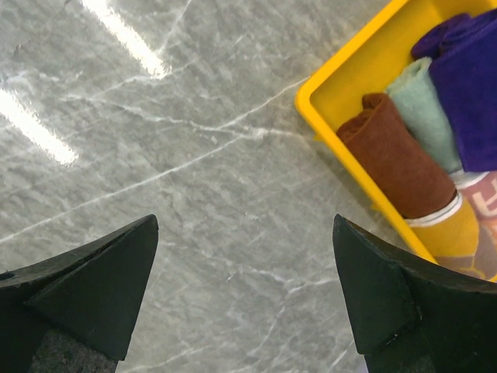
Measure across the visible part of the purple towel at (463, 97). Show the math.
Real size ≈ 15.2 cm
Opposite edges: (463, 22), (463, 165)
Size in pixels = 165 - 22 = 143 px
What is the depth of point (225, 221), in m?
0.377
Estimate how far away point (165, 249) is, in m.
0.368
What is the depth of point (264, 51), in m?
0.349
